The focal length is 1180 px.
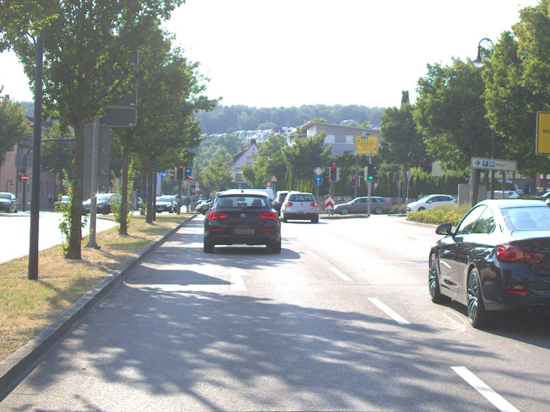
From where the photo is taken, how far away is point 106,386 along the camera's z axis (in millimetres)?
8734

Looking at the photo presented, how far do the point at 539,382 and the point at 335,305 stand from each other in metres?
5.94

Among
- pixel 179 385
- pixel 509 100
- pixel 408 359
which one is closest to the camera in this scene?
pixel 179 385

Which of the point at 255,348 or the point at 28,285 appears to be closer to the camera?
the point at 255,348

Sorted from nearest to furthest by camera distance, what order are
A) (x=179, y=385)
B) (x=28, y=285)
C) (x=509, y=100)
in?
1. (x=179, y=385)
2. (x=28, y=285)
3. (x=509, y=100)

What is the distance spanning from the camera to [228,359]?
10.3 m

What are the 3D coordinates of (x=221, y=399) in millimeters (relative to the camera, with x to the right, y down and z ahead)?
(-383, 1380, 8450)

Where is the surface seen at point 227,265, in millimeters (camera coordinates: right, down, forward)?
(-915, 1130, 22509)

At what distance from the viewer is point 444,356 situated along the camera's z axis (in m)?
10.8

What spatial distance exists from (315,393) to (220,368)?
1.44m

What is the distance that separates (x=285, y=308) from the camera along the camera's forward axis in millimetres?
14798

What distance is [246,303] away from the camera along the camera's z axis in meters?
15.4

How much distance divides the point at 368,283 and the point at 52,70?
5.86 meters

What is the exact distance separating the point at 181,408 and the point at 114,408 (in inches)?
18.1

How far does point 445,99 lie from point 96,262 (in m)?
31.9

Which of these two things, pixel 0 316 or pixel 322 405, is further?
pixel 0 316

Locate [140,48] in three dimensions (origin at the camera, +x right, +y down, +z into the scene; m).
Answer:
(-2.54, -2.97, 22.35)

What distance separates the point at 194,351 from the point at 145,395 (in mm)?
2325

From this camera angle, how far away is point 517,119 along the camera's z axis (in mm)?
40443

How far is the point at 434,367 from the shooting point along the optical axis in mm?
10014

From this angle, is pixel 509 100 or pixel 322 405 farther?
pixel 509 100

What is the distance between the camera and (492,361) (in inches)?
411

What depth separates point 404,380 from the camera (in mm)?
9358
